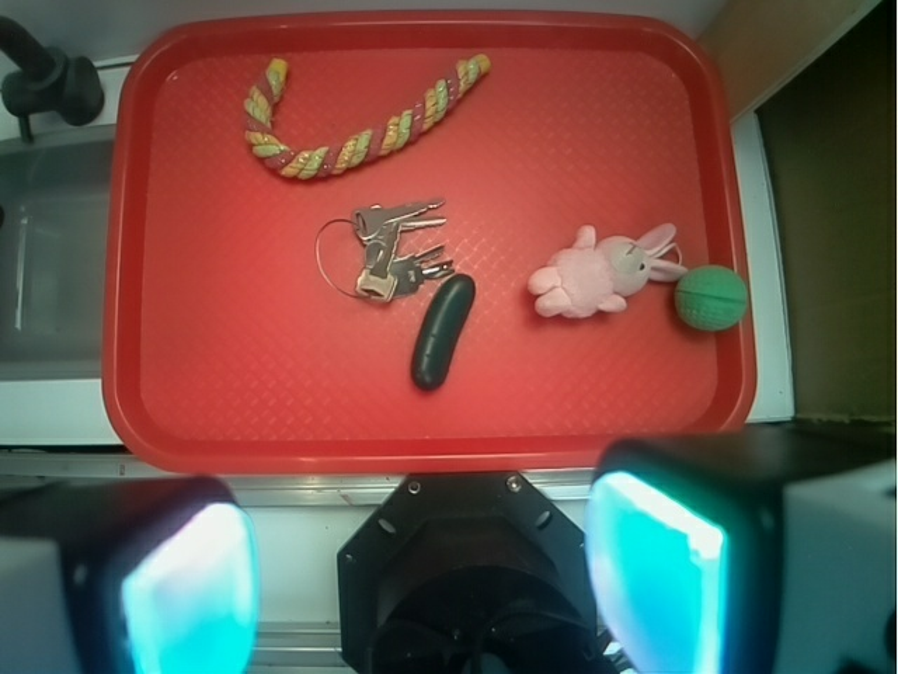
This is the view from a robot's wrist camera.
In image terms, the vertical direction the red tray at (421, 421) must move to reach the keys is up.
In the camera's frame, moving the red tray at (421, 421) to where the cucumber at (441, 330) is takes 1.2 cm to the right, 5.6 cm up and 1.5 cm back.
